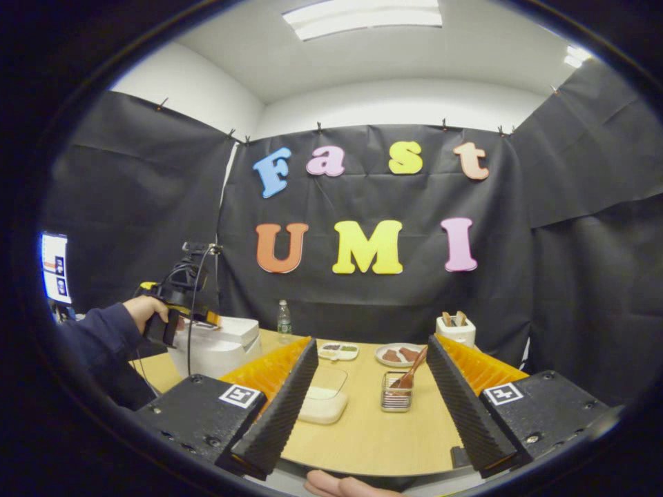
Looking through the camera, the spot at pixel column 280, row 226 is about 121.0 cm away.
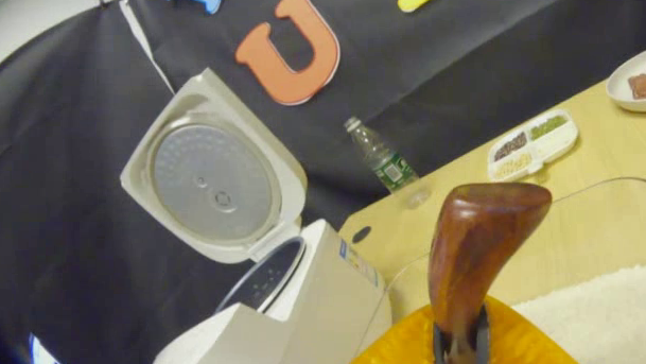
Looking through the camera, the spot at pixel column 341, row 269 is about 30.9 cm away.
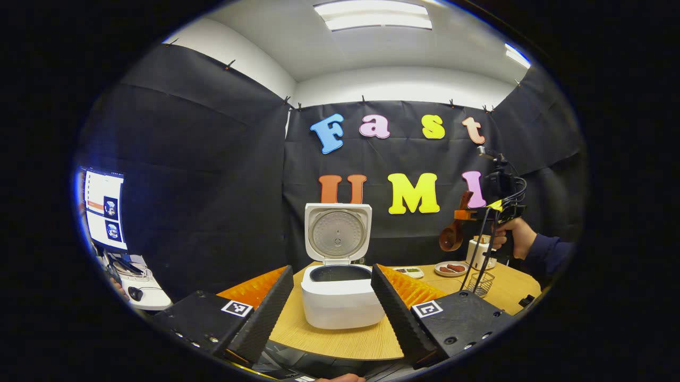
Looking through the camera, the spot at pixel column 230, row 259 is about 71.4 cm away.
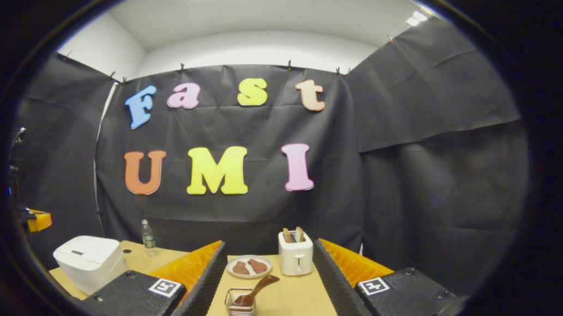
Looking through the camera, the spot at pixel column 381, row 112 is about 87.6 cm away.
